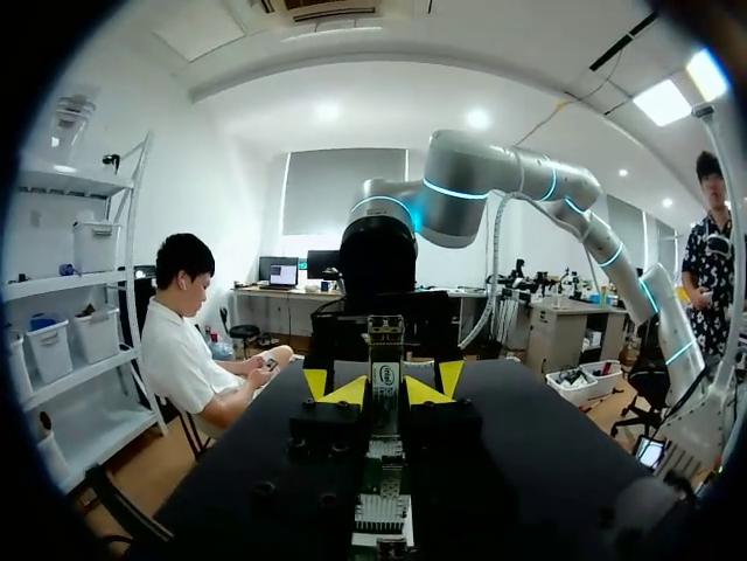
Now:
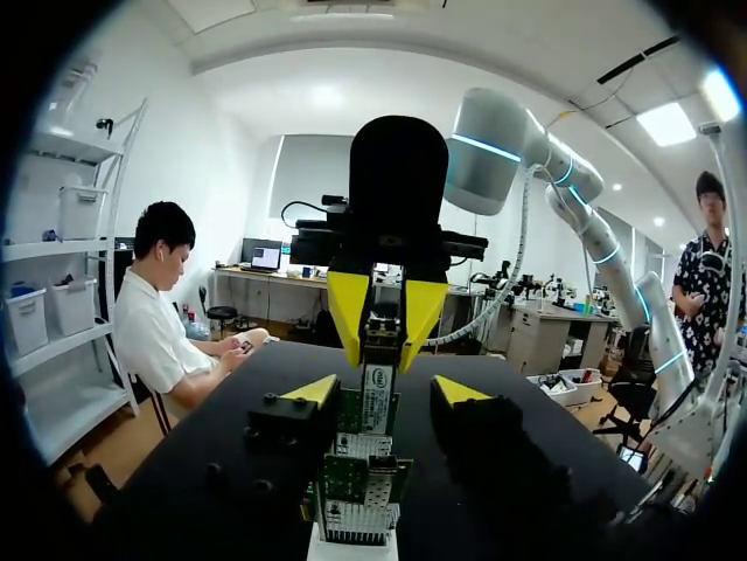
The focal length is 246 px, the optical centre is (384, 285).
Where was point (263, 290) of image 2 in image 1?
[283, 306]
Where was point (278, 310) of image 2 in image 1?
[299, 324]
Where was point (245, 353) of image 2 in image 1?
[271, 370]
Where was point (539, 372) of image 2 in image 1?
[560, 368]
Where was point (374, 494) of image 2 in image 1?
[387, 486]
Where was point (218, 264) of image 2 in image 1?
[237, 284]
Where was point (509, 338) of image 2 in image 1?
[528, 336]
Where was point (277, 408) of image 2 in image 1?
on the gripper
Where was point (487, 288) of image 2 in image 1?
[503, 288]
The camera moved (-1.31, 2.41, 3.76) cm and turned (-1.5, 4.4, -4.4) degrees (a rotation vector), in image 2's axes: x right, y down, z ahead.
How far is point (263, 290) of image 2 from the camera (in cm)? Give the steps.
In image 1: (283, 306)
Lens distortion: too large to triangulate
Depth by eye ≈ 277.9 cm
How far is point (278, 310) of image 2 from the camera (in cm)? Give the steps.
In image 1: (299, 324)
Lens distortion: too large to triangulate
Depth by eye ≈ 282.1 cm
